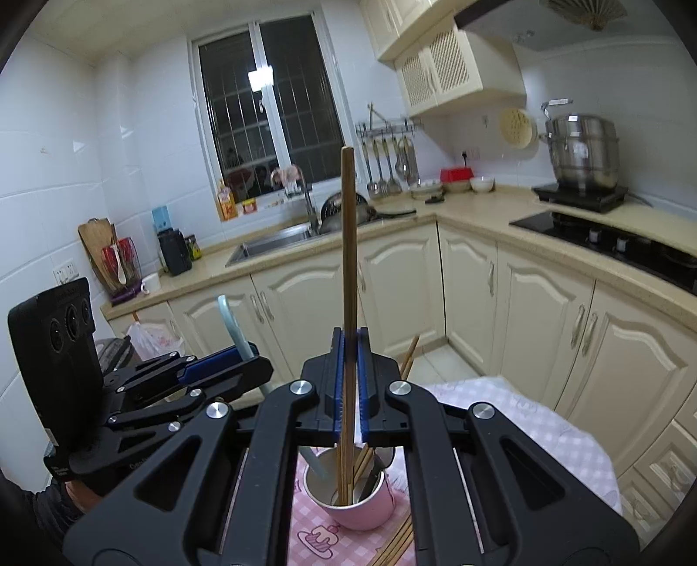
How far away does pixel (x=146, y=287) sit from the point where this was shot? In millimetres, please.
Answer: About 1004mm from the camera.
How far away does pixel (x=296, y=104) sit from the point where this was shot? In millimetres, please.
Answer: About 1470mm from the camera.
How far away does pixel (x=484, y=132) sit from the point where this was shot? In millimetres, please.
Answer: About 1334mm from the camera.
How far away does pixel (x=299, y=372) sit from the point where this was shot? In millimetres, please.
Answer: About 1280mm from the camera.
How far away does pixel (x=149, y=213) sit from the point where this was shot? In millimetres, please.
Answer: About 1278mm from the camera.
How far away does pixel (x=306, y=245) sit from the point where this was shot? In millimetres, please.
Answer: About 1124mm from the camera.
